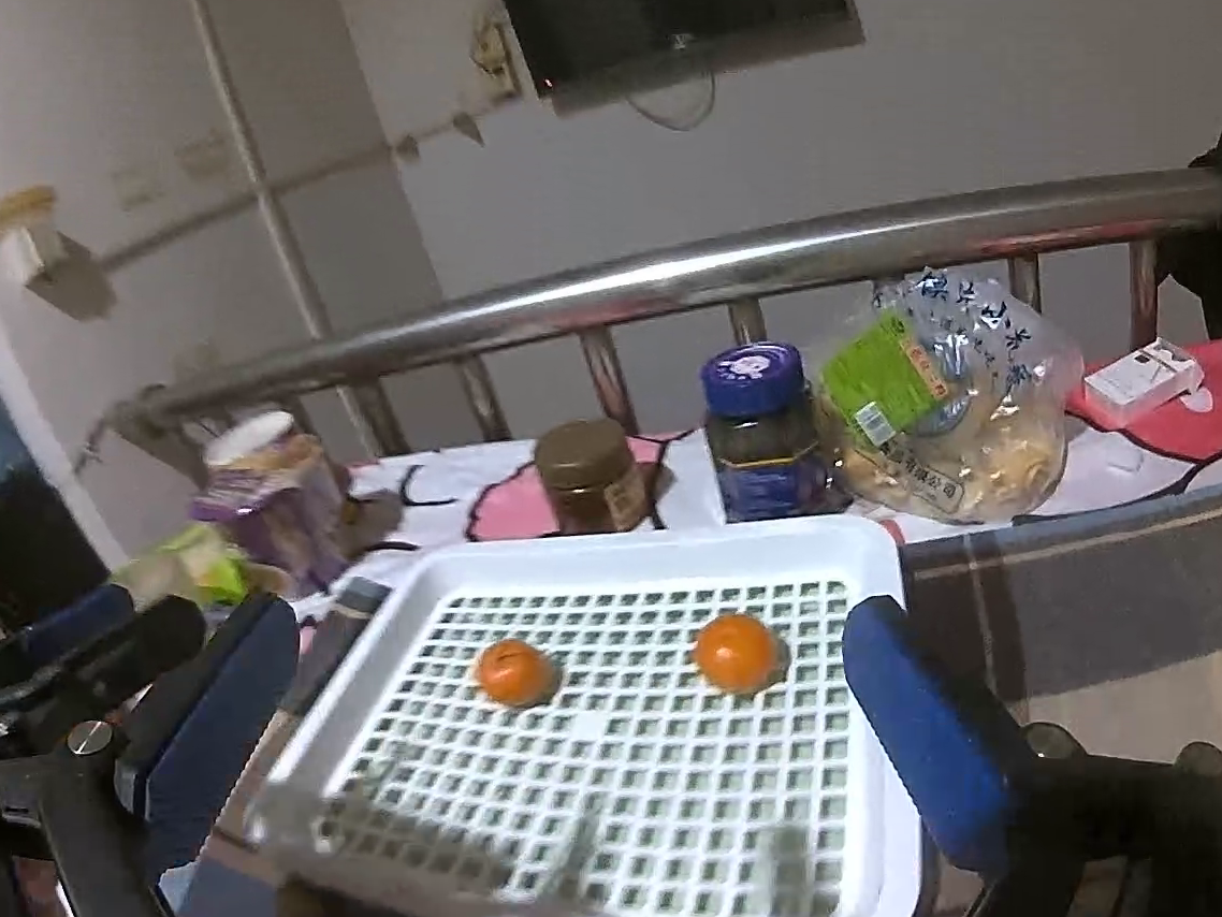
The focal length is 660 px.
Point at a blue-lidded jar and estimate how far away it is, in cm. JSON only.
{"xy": [769, 460], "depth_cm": 37.8}
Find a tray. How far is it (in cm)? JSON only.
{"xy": [643, 818], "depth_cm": 25.4}
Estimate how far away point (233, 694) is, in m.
0.08
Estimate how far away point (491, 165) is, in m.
1.66
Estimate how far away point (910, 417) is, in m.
0.36
